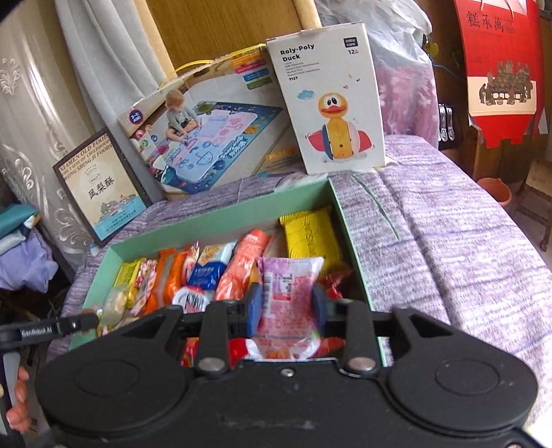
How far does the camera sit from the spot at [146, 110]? ~38.3 cm
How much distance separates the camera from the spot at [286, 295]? ~13.6 cm
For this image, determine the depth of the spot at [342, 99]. ~33.0 cm
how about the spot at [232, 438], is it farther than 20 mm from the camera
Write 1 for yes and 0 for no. 1
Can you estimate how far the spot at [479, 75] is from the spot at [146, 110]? ~83.7 cm
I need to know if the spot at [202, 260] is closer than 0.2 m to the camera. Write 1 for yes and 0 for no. 0
